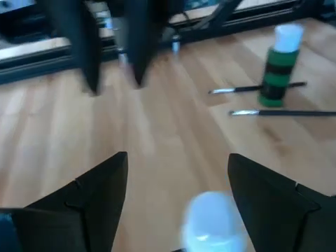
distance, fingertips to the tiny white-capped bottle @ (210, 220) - 3 centimetres
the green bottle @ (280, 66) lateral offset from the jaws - Right by 13 centimetres
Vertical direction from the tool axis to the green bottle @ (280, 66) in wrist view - Up
